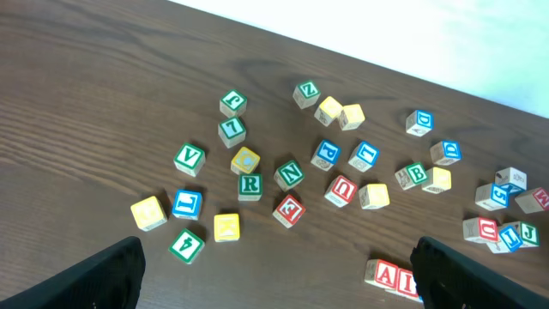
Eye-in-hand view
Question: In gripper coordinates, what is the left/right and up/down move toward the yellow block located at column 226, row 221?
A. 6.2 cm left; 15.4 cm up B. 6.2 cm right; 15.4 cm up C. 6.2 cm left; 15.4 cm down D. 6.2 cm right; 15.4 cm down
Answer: C

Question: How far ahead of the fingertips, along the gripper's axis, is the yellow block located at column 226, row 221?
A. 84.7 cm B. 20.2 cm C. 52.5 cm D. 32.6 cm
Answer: B

